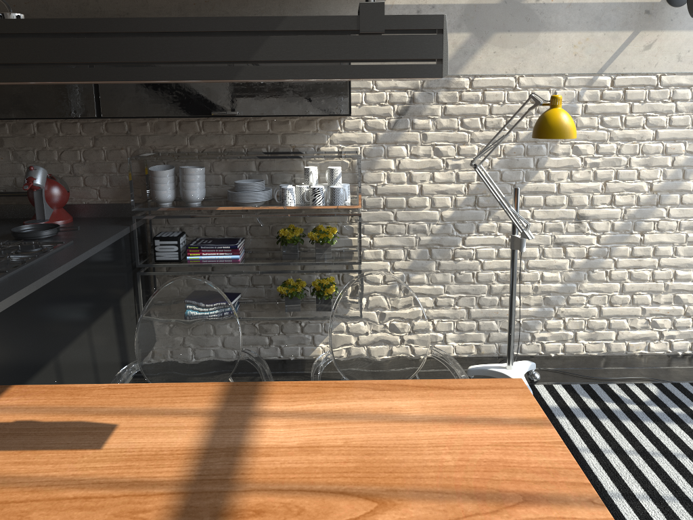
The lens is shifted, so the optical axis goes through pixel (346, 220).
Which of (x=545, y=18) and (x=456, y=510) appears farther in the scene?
(x=545, y=18)

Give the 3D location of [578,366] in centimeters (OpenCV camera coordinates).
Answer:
(140, 88, 362)

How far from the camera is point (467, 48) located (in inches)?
134

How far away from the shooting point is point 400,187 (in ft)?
11.6

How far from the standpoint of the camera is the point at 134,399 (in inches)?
68.9

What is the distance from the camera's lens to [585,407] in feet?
10.2

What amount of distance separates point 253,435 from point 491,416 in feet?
2.12

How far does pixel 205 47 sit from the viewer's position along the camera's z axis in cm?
115

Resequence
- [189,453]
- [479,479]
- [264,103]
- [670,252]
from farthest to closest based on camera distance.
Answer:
[670,252]
[264,103]
[189,453]
[479,479]

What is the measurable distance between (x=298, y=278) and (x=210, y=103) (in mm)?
1140

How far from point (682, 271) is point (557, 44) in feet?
5.23

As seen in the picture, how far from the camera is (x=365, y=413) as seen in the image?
5.45ft

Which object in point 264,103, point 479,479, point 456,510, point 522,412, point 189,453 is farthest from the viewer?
point 264,103

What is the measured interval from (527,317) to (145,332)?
2.44 metres

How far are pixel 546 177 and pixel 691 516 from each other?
1.88 m

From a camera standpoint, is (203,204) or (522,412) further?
(203,204)

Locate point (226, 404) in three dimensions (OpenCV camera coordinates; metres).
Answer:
(-0.34, 0.53, 1.72)

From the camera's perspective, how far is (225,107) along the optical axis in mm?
3077

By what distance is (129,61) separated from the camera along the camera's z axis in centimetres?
115

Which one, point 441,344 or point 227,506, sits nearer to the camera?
point 227,506

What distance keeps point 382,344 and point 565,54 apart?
216 cm

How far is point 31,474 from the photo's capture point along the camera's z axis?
140 centimetres

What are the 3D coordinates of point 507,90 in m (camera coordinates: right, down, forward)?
(0.93, -0.75, 3.45)
